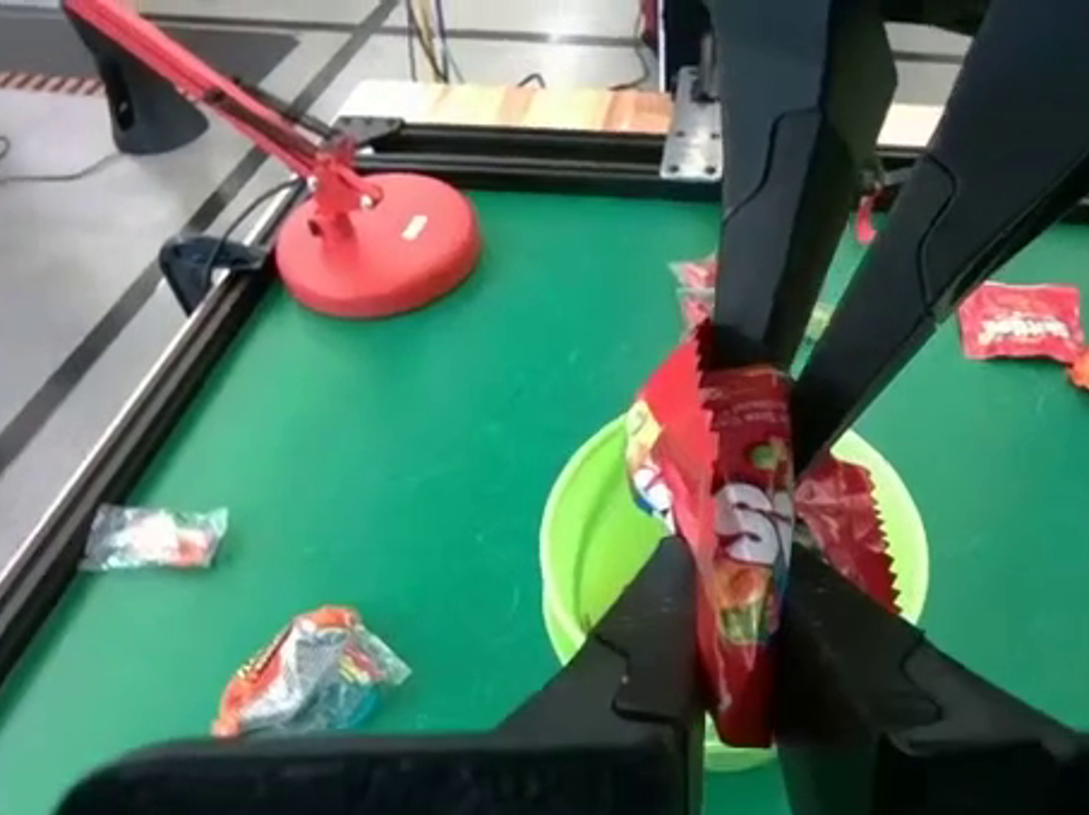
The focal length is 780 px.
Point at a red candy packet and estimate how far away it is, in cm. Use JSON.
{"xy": [1023, 322], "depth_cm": 53.3}
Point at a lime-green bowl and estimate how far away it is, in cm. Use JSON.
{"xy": [600, 535], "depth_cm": 34.9}
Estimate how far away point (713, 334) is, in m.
0.114
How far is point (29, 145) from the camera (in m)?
2.333
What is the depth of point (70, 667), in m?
0.385
